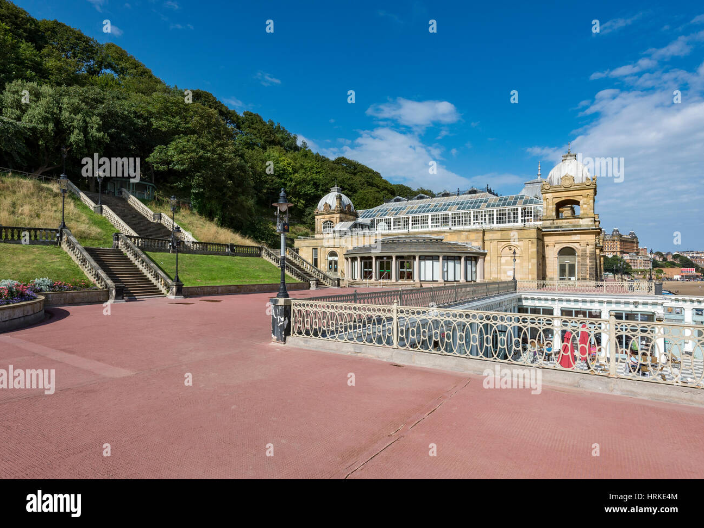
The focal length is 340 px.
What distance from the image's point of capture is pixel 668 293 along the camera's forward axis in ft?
84.2

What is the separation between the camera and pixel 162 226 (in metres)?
33.7

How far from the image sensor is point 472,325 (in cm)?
2152

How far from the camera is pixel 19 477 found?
330 cm

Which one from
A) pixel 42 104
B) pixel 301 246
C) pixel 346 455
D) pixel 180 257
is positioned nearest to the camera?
pixel 346 455

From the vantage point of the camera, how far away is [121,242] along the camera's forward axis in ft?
79.3

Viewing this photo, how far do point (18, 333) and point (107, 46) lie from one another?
229 ft

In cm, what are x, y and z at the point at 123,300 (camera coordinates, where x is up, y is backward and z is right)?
(-192, -1830, -1219)

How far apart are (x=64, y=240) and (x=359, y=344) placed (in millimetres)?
22085

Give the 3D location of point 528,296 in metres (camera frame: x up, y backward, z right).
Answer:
(-2.66, -27.92, 14.32)

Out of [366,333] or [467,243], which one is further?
[467,243]

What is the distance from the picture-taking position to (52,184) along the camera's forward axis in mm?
31204

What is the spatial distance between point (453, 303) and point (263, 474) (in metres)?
15.4

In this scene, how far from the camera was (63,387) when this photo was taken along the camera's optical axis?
5848mm

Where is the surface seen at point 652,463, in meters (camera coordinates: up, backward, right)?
(-2.14, -3.70, 3.24)

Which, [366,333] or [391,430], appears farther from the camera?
[366,333]

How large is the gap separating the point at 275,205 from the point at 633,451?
31.4 feet

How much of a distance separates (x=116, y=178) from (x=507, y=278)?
47230 mm

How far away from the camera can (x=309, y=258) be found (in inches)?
2015

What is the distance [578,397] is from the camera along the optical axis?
18.7ft

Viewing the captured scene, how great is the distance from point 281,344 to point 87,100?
44379 mm

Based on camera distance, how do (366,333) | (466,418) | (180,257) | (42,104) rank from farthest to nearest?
(42,104) > (180,257) > (366,333) > (466,418)

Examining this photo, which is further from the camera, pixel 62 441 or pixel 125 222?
pixel 125 222
